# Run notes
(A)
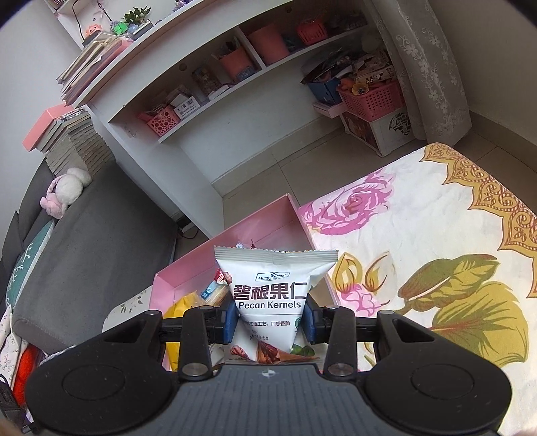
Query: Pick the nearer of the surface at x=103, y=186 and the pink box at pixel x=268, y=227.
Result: The pink box at pixel x=268, y=227.
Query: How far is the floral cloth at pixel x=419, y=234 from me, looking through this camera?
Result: 9.4 in.
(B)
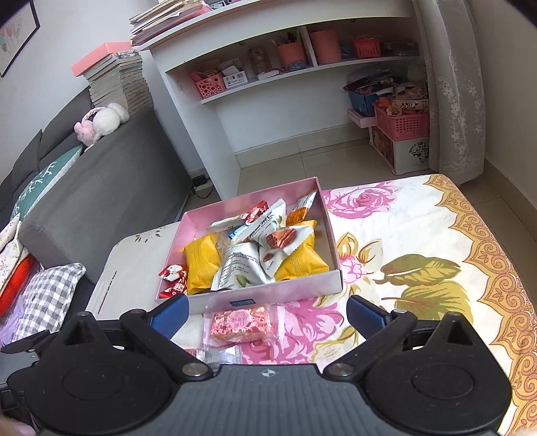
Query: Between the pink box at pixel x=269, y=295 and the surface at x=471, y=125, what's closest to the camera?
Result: The pink box at pixel x=269, y=295.
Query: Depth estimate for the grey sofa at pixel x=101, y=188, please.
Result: 24.7 in.
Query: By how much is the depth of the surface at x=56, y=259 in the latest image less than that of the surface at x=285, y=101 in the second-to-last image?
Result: 21.2 in.
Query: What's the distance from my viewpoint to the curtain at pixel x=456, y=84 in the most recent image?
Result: 18.9 in.
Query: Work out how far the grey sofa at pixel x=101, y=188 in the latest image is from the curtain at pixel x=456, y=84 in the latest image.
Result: 44.6 in.
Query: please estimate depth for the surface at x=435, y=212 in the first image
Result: 9.5 in.
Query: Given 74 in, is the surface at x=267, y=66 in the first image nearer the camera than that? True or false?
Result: True.
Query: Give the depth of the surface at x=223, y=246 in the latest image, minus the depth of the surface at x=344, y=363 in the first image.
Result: 12.4 in.
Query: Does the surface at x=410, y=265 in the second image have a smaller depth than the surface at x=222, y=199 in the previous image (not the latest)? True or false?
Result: True.
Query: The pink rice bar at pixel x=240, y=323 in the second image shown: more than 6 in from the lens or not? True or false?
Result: True.
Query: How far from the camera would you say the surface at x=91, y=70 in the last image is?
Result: 24.5 in.
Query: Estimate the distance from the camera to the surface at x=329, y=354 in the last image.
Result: 9.7 in.
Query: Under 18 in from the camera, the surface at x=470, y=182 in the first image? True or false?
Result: True.
